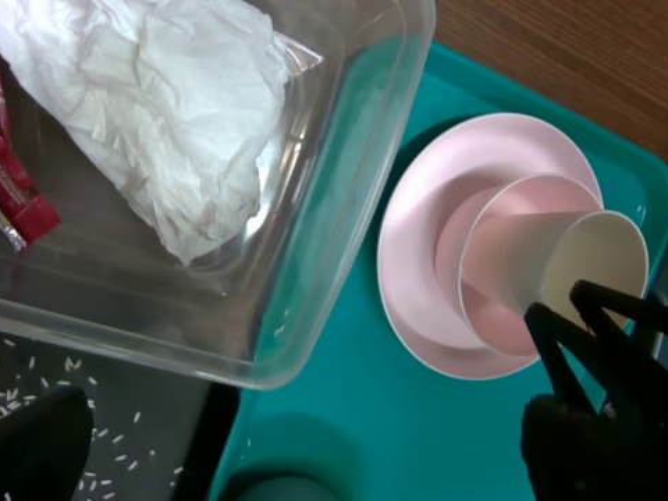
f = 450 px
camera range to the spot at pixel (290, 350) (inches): 7.7
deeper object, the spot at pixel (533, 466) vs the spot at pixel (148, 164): spot at pixel (148, 164)
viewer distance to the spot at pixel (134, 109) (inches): 8.4
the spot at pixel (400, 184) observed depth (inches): 11.4
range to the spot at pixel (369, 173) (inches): 7.7
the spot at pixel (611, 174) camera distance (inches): 14.6
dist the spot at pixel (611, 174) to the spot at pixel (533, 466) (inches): 13.6
